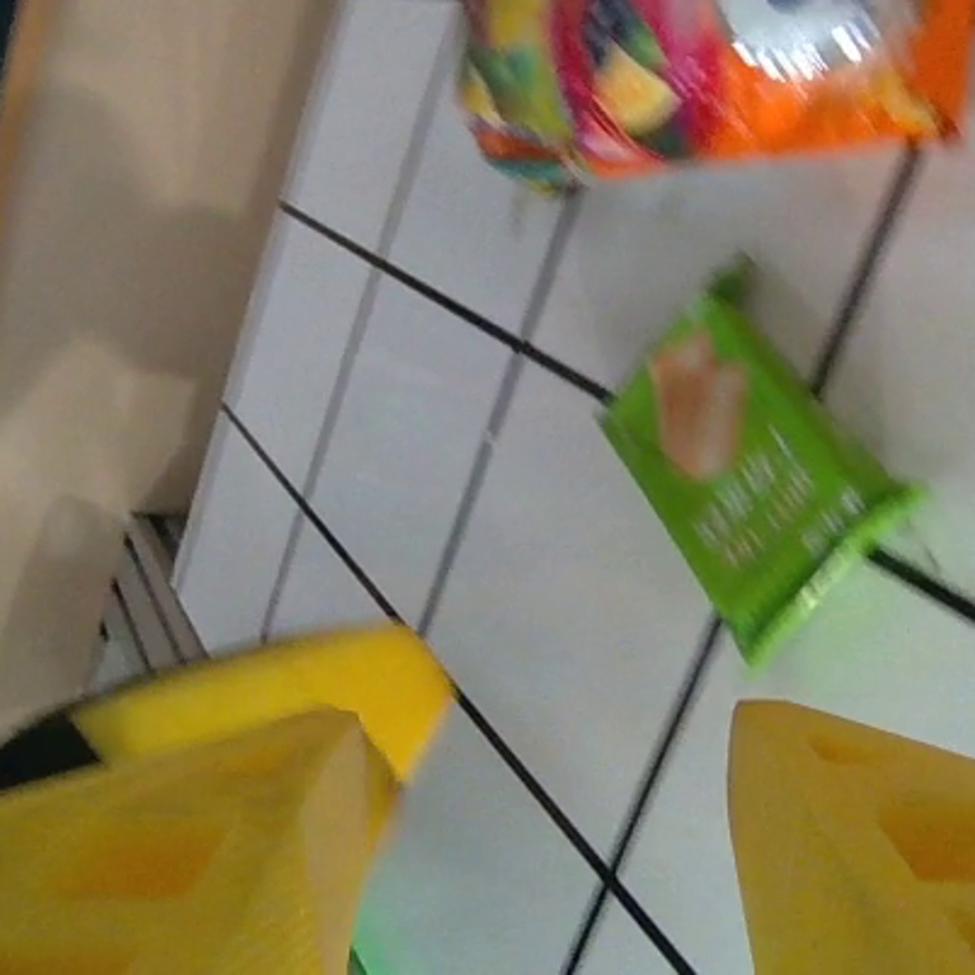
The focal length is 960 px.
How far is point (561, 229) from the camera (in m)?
0.27
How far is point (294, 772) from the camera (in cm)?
7.6
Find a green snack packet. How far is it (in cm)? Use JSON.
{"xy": [753, 469], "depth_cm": 18.9}
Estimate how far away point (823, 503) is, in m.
0.17
